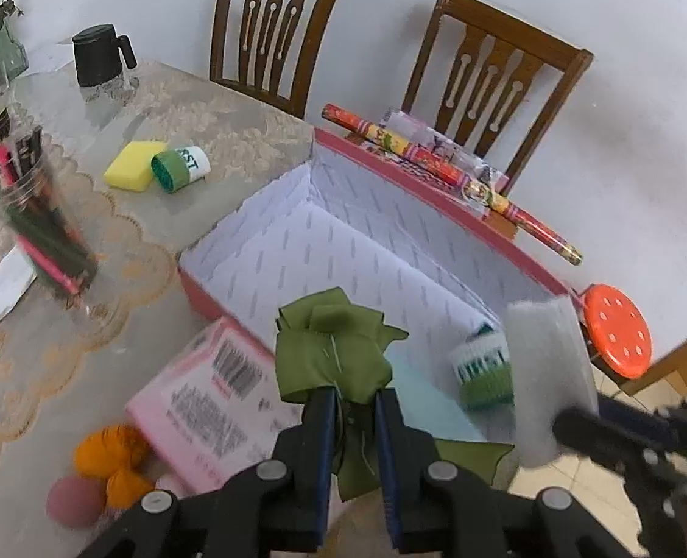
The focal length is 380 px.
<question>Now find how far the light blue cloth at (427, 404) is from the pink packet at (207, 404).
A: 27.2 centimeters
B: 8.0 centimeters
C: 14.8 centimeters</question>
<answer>C: 14.8 centimeters</answer>
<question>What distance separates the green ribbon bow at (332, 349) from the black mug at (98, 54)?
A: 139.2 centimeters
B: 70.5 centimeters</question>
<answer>B: 70.5 centimeters</answer>
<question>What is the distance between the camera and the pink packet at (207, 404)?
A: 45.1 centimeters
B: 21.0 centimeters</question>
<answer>B: 21.0 centimeters</answer>
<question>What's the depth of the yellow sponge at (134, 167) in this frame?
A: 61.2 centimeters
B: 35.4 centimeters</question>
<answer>B: 35.4 centimeters</answer>
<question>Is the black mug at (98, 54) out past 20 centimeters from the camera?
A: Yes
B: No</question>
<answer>A: Yes</answer>
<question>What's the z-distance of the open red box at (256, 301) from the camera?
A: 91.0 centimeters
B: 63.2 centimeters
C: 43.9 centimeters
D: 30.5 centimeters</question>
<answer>D: 30.5 centimeters</answer>
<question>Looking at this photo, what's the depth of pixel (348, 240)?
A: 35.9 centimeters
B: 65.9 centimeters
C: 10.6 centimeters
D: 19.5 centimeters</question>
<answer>A: 35.9 centimeters</answer>
